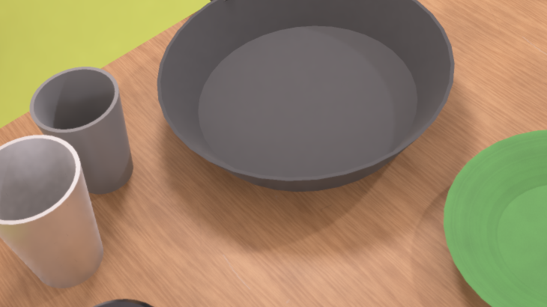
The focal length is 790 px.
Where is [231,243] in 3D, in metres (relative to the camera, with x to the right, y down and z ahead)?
(-0.032, 0.068, 0.591)

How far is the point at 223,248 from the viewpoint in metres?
0.590

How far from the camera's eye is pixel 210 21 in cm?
70.5

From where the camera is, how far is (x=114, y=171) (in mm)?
618

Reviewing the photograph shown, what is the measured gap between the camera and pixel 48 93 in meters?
0.602

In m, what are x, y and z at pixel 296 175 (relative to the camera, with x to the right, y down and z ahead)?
(0.018, 0.017, 0.622)

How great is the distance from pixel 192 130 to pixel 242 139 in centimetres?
4.2

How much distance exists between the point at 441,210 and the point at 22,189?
308mm

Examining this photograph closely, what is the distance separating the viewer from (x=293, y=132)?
651 millimetres

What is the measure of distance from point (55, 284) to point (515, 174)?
350mm

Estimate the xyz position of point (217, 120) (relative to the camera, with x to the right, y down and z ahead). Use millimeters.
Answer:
(-47, -28, 669)

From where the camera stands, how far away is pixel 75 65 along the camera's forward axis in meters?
1.808

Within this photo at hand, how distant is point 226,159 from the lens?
2.099 ft

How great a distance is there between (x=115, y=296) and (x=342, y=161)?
20.3 cm

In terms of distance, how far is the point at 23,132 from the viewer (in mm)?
689

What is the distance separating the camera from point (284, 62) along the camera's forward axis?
70.5 centimetres
